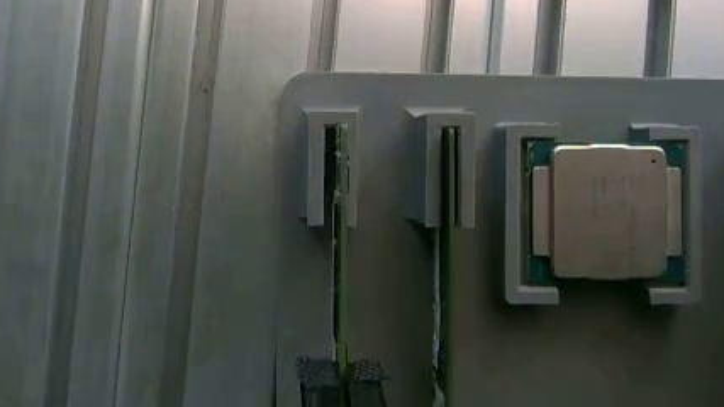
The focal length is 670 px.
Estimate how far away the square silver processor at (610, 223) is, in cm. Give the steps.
Physical size ≈ 4.3 cm
Edges: (610, 144), (610, 278)
Apparent size = 278 - 144 = 134 px
Depth = focal length · physical size / apparent size = 670 · 4.3 / 134 = 21.5 cm
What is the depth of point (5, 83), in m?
0.231
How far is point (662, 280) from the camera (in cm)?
21.6
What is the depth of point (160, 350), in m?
0.229
